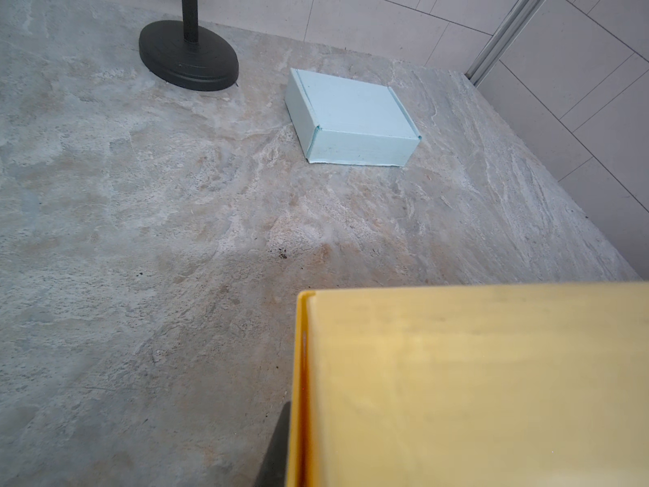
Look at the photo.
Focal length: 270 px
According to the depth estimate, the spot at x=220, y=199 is 10 in from the camera.
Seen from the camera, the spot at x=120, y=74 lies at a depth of 12 in.
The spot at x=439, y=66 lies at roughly 27 in from the camera.
